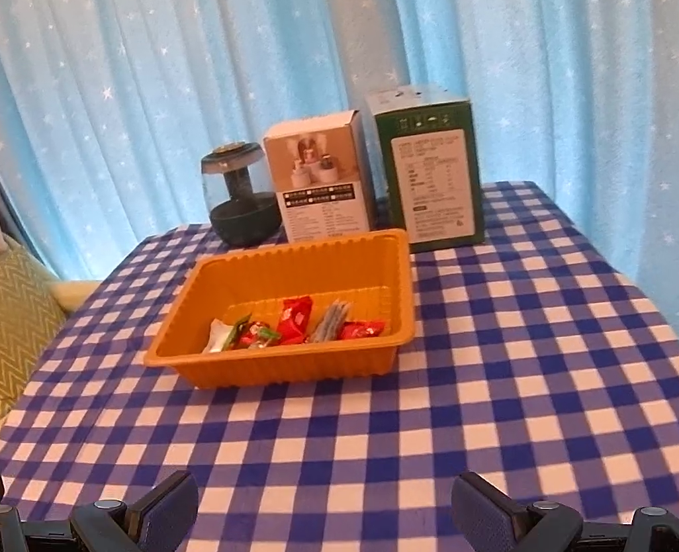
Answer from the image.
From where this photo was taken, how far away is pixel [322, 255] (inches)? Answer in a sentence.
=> The camera is separated from pixel [322, 255] by 24.3 in.
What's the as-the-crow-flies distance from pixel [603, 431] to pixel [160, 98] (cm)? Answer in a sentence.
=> The estimated distance from pixel [160, 98] to pixel [603, 431] is 112.5 cm.
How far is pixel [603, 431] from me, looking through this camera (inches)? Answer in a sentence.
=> From the viewpoint of this photo, pixel [603, 431] is 14.3 in away.
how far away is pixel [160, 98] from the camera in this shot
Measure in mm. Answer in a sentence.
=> In this image, the depth of pixel [160, 98] is roughly 1091 mm.
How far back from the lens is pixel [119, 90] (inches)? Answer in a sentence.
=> From the viewpoint of this photo, pixel [119, 90] is 43.2 in away.
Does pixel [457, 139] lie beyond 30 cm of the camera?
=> Yes
